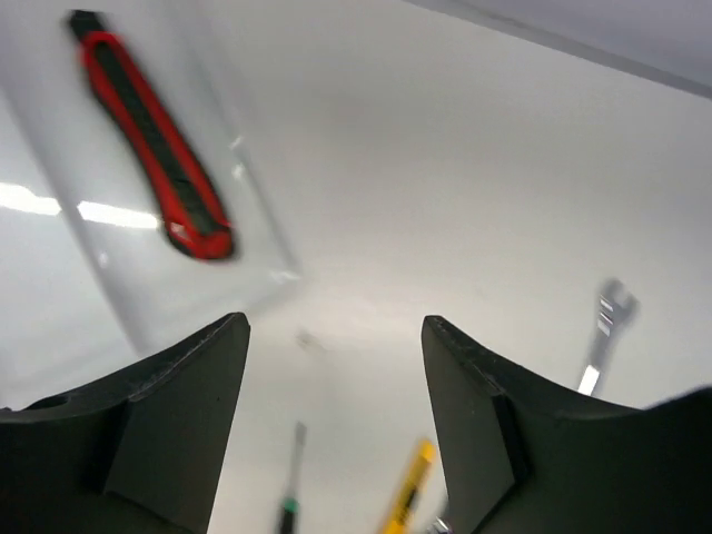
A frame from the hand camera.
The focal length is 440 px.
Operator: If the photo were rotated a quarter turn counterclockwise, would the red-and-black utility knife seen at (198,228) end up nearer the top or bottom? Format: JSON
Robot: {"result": "bottom"}
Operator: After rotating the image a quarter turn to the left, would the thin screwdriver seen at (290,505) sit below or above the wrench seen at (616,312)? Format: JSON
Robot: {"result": "below"}
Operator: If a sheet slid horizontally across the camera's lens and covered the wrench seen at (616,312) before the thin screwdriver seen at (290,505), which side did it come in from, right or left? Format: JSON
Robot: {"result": "right"}
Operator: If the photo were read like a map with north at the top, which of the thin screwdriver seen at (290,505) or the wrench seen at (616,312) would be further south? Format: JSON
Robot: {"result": "the thin screwdriver"}
